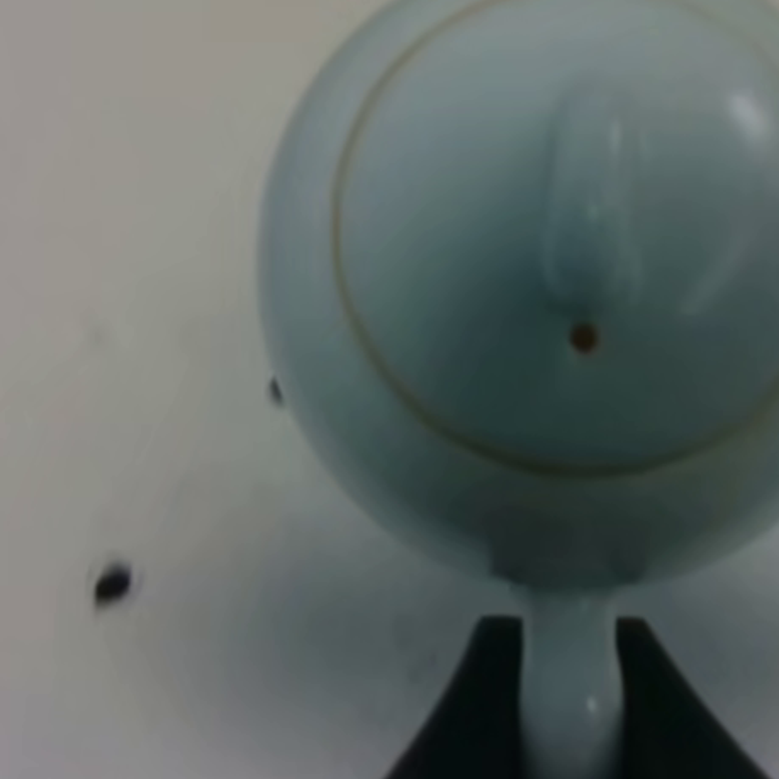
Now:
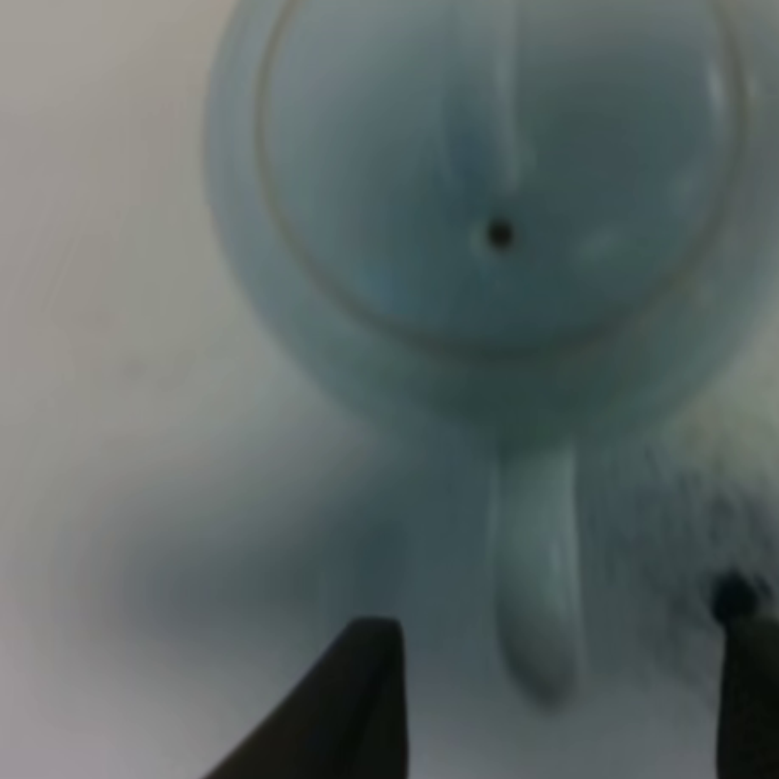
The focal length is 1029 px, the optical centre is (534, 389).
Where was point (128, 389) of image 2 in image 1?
out of view
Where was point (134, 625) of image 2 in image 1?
out of view
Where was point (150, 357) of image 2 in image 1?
out of view
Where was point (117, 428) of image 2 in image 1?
out of view
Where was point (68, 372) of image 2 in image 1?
out of view
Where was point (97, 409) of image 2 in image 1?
out of view
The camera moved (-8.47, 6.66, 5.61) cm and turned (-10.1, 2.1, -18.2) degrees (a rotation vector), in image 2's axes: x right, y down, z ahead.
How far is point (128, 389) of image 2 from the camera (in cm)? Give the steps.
Same point in image 1: out of view, so can't triangulate
Depth ≈ 18.9 cm
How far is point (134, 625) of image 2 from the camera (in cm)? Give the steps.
Same point in image 1: out of view, so can't triangulate
Depth ≈ 18.7 cm
